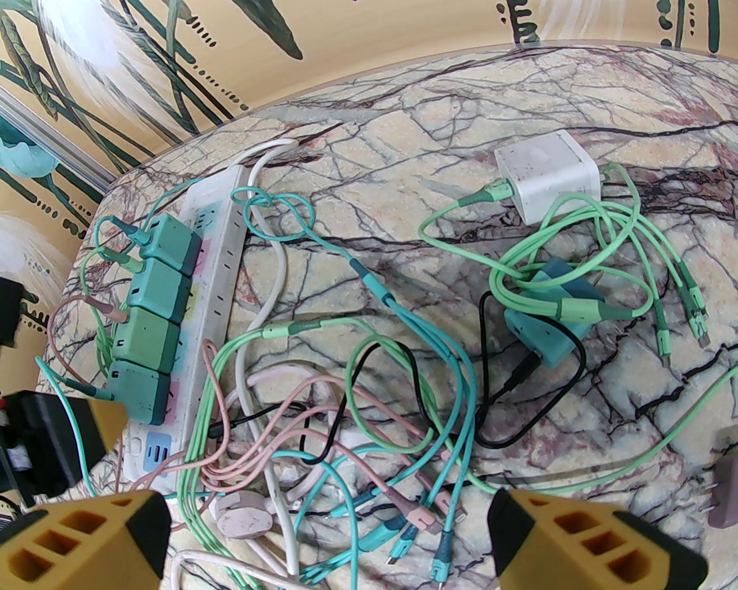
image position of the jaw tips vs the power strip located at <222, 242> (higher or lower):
lower
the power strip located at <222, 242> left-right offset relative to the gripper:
left: 9.6 cm
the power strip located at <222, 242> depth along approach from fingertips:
24.6 cm
